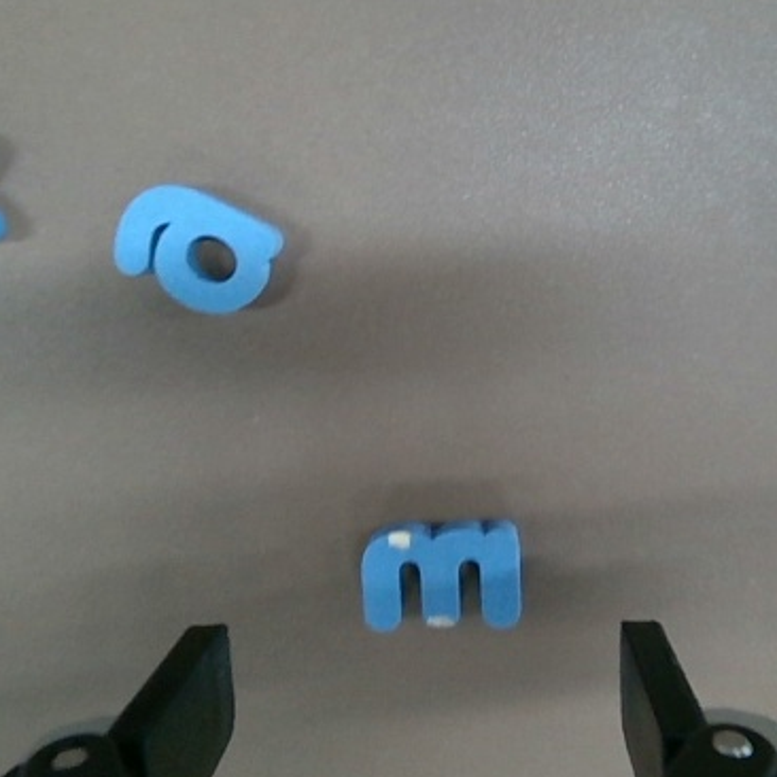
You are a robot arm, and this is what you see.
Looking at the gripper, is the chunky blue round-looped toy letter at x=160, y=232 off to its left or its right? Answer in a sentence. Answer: The chunky blue round-looped toy letter at x=160, y=232 is positioned to the gripper's left.
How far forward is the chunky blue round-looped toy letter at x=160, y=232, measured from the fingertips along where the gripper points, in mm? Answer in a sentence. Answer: Measured along the approach axis, the fingertips are short of the chunky blue round-looped toy letter at x=160, y=232 by 26 mm.
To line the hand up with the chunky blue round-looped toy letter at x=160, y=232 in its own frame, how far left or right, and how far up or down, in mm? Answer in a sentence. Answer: The in-plane displacement from the gripper axis to the chunky blue round-looped toy letter at x=160, y=232 amounts to 59 mm to the left and 84 mm up.
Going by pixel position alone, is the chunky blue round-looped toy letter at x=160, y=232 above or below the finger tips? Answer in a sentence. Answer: In the 2D image, the chunky blue round-looped toy letter at x=160, y=232 is above the finger tips.
